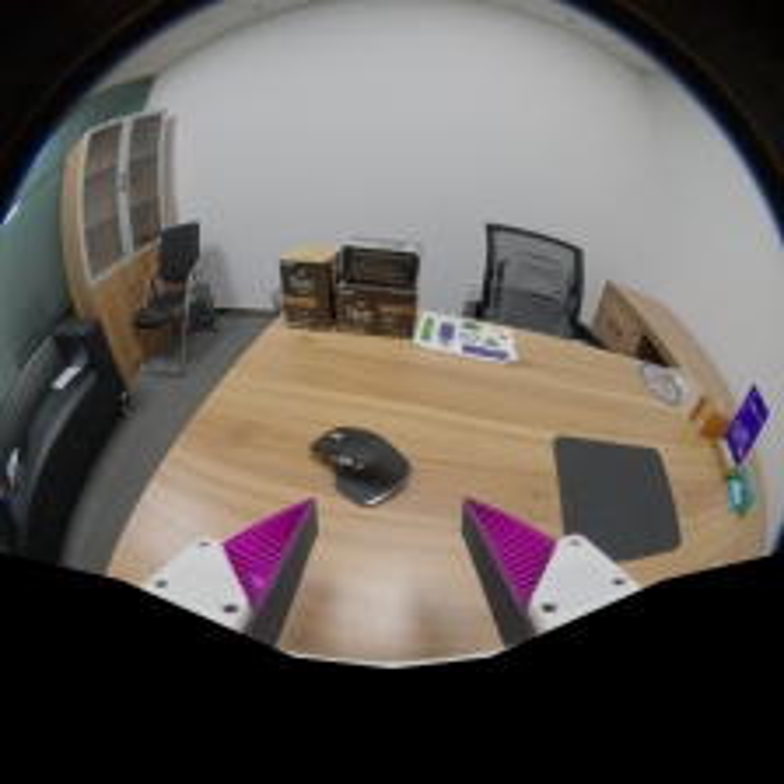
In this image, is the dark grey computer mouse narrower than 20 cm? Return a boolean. True
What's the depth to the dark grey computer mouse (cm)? 35.2 cm.
